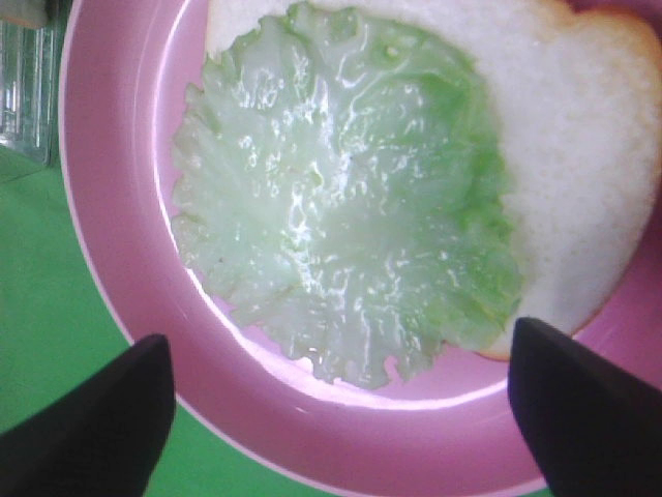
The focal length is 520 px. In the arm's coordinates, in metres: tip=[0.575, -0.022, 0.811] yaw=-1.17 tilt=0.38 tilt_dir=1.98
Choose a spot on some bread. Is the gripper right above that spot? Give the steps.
Bread: pixel (560, 154)
Going straight down, the gripper lands at: (379, 287)
Offset right in the image: about 0.043 m
Offset up in the image: about 0.045 m
Image right, in the arm's axes = (cos(yaw), sin(yaw)) = (cos(-1.17), sin(-1.17)) = (0.390, -0.921)
Image up, in the arm's axes = (-sin(yaw), cos(yaw)) = (0.921, 0.390)
Move = offset right * image right + offset up * image up = 0.043 * (0.390, -0.921) + 0.045 * (0.921, 0.390) = (0.058, -0.022) m
Goal = tip + move = (0.575, -0.022) + (0.058, -0.022) = (0.633, -0.044) m
Distance to move = sqrt(0.058^2 + (-0.022)^2) = 0.062 m
Lined up (within 0.02 m)? 0.062 >= 0.02, so no
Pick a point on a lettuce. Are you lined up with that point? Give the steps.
Lettuce: pixel (341, 207)
Going straight down, the gripper lands at: (379, 287)
Offset right in the image: about -0.013 m
Offset up in the image: about 0.023 m
Image right, in the arm's axes = (cos(yaw), sin(yaw)) = (cos(-1.17), sin(-1.17)) = (0.390, -0.921)
Image up, in the arm's axes = (-sin(yaw), cos(yaw)) = (0.921, 0.390)
Move = offset right * image right + offset up * image up = -0.013 * (0.390, -0.921) + 0.023 * (0.921, 0.390) = (0.016, 0.021) m
Goal = tip + move = (0.575, -0.022) + (0.016, 0.021) = (0.591, -0.001) m
Distance to move = sqrt(0.016^2 + 0.021^2) = 0.026 m
Lined up (within 0.02 m)? 0.026 >= 0.02, so no
